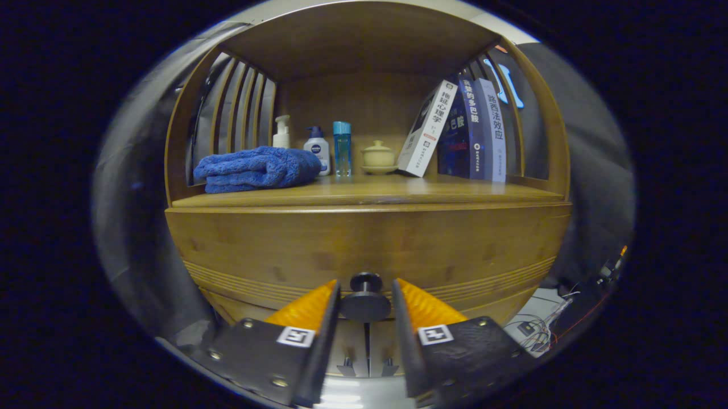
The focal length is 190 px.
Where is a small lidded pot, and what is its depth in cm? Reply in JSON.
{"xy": [377, 157], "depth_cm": 36.7}
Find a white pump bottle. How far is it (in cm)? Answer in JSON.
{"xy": [281, 133], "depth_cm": 38.1}
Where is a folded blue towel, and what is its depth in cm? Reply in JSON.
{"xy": [256, 169], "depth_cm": 18.9}
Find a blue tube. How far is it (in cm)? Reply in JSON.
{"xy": [341, 148], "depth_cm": 38.5}
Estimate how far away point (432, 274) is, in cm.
14.9
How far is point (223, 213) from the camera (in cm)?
13.3
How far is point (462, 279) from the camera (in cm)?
15.2
